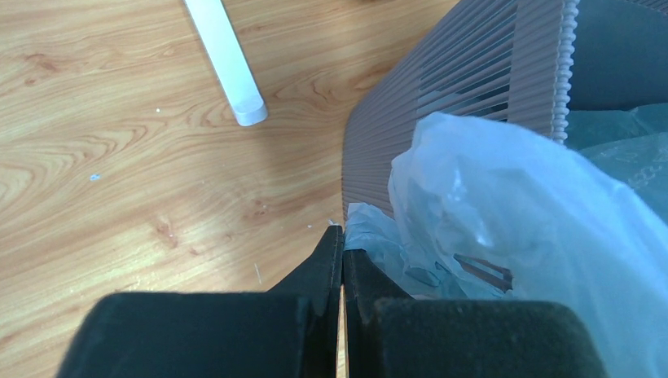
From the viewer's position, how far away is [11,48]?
1.005 feet

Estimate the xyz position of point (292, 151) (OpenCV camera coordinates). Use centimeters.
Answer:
(-4.3, -3.8, 36.4)

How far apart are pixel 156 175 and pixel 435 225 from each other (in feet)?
0.99

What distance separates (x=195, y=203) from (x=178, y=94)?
0.10 meters

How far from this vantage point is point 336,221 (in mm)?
378

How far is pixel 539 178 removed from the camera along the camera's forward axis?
8.9 cm

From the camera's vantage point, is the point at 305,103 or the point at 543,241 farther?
the point at 305,103

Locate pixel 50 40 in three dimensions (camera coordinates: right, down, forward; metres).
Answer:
(-0.247, -0.130, 0.312)

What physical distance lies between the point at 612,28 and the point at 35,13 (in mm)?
451

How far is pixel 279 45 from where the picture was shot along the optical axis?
35.6 centimetres

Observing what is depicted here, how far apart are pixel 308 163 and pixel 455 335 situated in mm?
341

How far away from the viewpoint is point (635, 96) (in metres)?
0.24

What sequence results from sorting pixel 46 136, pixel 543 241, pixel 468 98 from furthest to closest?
pixel 46 136 > pixel 468 98 > pixel 543 241

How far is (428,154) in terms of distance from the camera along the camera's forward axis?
0.12 m

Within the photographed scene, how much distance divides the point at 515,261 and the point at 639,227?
0.03m

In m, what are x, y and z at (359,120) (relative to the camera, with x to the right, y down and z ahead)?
(0.023, -0.060, 0.312)

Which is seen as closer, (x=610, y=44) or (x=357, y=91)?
(x=610, y=44)

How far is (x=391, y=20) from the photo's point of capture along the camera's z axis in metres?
0.38

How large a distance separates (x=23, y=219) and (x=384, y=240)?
13.72 inches

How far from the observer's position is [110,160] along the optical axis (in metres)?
0.33

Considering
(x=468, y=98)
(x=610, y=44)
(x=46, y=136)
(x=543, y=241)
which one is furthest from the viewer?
(x=46, y=136)

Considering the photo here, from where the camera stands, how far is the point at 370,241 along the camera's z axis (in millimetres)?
121
